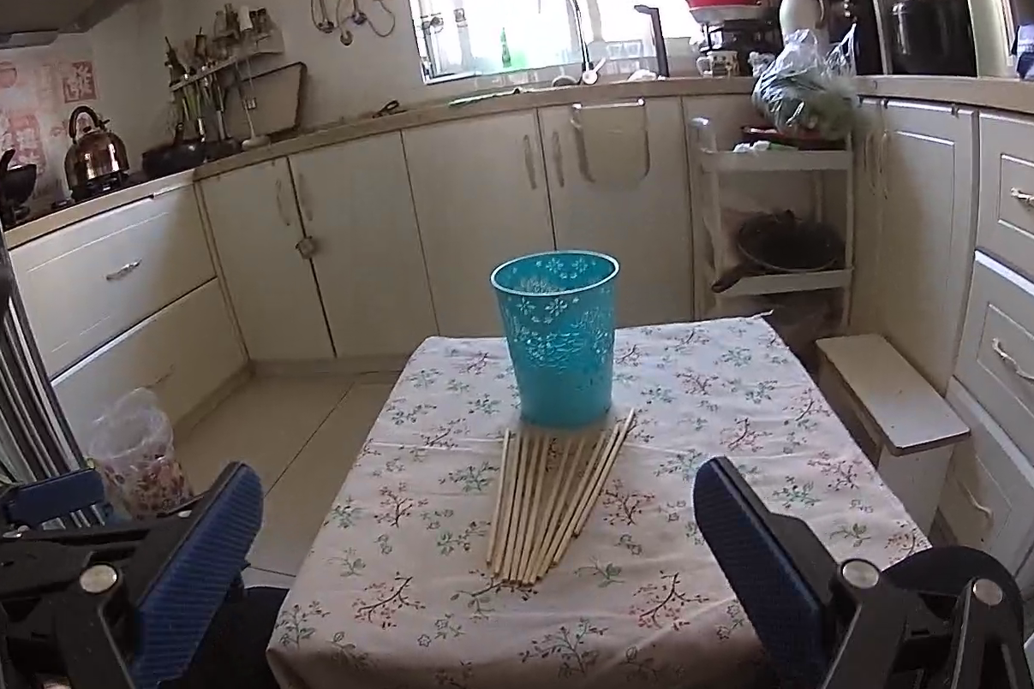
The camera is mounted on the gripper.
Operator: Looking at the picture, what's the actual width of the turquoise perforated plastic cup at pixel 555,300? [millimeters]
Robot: approximately 107 mm
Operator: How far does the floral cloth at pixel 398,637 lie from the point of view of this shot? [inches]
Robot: approximately 12.6 in
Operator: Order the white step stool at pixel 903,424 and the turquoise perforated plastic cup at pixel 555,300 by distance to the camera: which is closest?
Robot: the turquoise perforated plastic cup
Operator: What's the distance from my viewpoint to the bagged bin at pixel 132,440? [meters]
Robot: approximately 0.978 m
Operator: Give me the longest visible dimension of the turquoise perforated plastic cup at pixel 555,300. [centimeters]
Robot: approximately 19.6 cm
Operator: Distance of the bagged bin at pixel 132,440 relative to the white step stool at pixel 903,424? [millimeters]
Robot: approximately 1485 mm
